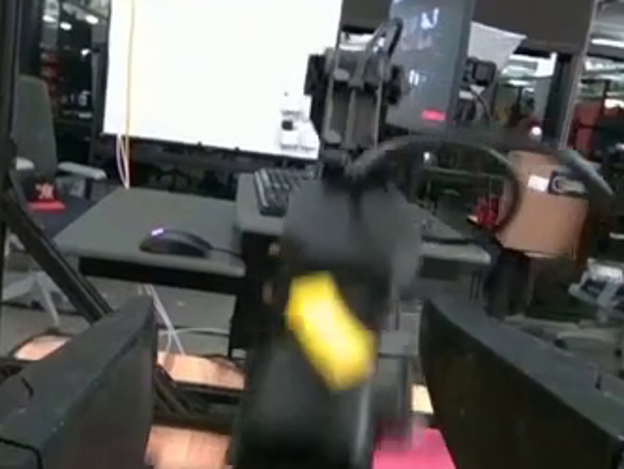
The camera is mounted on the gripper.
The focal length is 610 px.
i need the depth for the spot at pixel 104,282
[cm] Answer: 106 centimetres
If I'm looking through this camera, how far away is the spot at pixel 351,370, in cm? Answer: 27 centimetres
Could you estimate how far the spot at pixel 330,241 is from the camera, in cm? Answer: 28 centimetres
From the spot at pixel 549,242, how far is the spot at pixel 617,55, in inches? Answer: 72 inches
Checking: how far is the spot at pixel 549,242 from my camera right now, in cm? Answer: 232 centimetres
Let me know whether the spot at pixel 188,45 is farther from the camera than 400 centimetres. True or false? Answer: False
